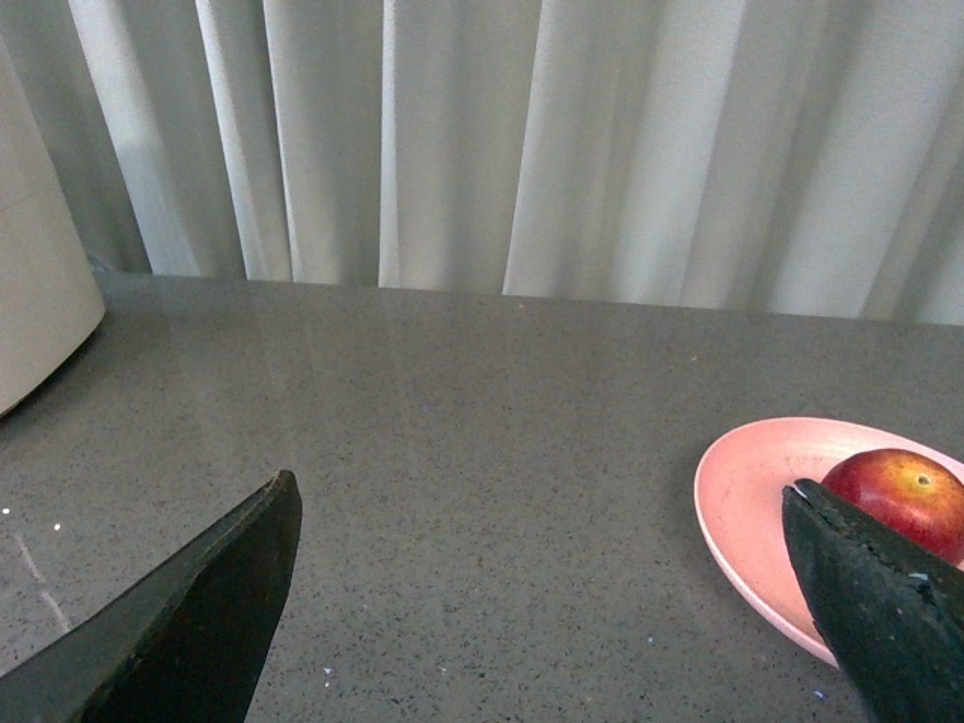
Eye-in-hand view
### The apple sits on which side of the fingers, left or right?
right

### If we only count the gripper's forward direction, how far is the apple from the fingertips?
186 millimeters

